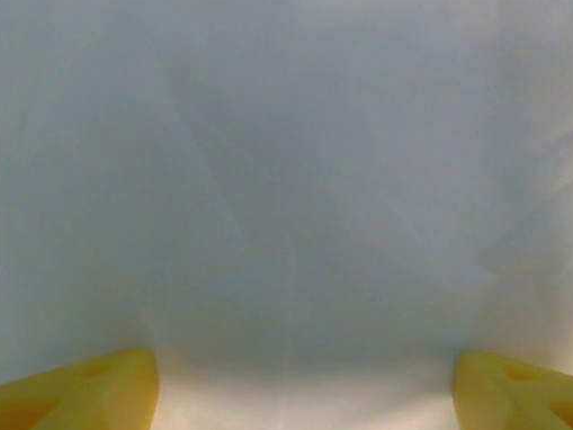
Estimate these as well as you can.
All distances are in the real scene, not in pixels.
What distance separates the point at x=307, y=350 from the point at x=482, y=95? 0.059m
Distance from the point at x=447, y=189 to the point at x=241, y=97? 0.042m
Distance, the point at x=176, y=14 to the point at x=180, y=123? 0.019m
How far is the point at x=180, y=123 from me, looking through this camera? 0.081m
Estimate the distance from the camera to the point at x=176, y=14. 0.078m
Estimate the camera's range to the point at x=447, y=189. 0.081m
